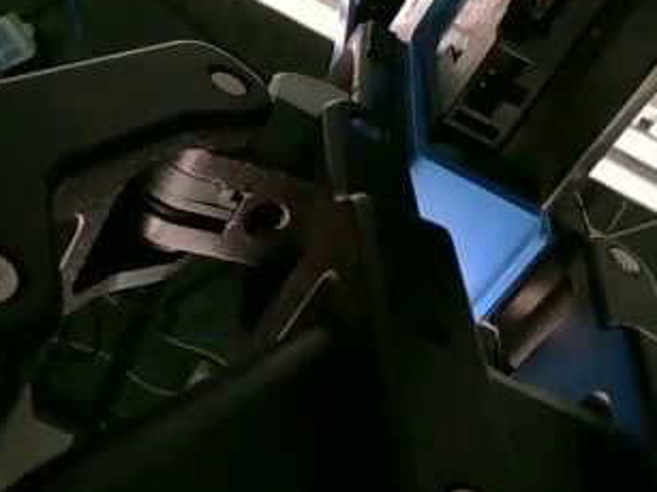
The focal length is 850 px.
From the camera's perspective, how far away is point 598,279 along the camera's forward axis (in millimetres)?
121

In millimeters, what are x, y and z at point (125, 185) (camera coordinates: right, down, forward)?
(-23, -7, 99)

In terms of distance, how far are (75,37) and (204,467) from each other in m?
1.350

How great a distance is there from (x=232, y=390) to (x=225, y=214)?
0.036 metres

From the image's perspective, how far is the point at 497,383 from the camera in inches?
3.65

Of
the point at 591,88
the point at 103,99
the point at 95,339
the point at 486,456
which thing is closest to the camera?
the point at 486,456

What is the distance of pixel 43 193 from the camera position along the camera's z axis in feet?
0.268

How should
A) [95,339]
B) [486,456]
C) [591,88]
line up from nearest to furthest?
[486,456] < [591,88] < [95,339]

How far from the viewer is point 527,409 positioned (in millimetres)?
91

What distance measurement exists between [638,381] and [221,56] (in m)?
0.067

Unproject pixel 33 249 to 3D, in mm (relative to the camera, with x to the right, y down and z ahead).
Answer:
(-26, 0, 76)

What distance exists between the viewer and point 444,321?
88mm

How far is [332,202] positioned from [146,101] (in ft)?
0.082

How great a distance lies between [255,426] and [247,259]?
40mm

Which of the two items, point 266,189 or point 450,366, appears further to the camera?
point 266,189

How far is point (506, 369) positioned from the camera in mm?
128

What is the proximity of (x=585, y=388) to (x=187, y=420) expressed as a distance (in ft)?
0.181

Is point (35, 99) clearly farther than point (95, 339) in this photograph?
No

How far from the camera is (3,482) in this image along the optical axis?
0.070 meters

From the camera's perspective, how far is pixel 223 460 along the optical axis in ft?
0.236

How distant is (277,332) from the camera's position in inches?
4.02

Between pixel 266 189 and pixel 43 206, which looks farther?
pixel 266 189

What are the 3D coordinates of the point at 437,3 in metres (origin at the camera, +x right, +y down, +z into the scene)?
(0.020, -0.046, 0.155)
